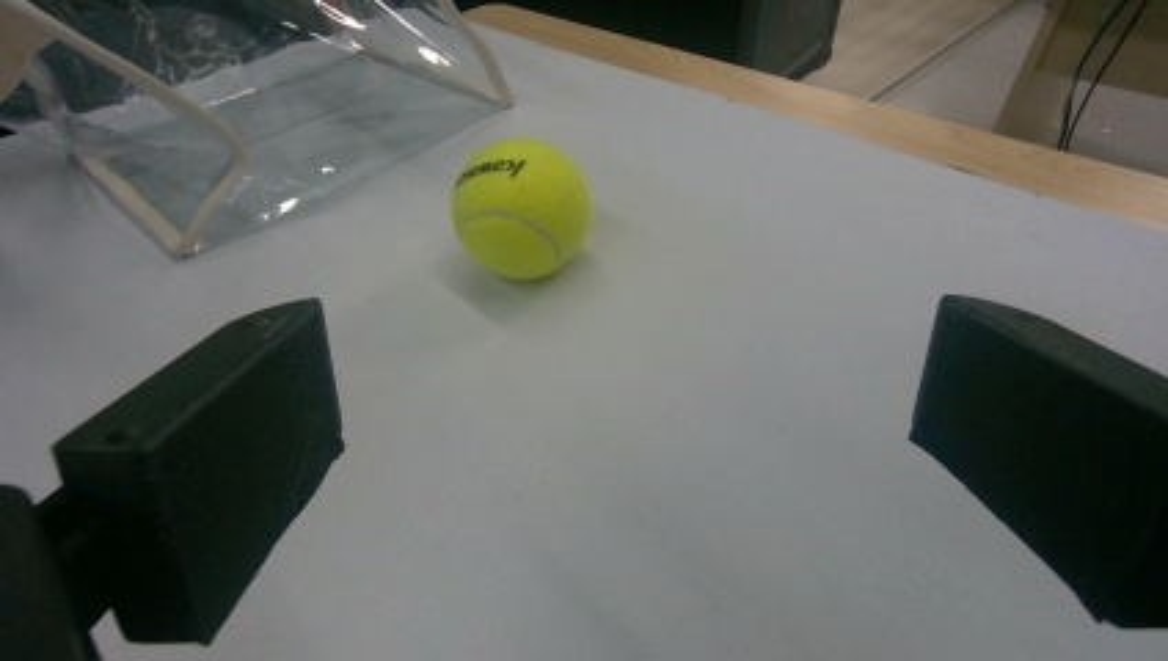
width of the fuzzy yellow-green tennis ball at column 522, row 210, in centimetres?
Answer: Something like 6 centimetres.
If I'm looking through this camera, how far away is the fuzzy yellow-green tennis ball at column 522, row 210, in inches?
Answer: It's roughly 10 inches from the lens.
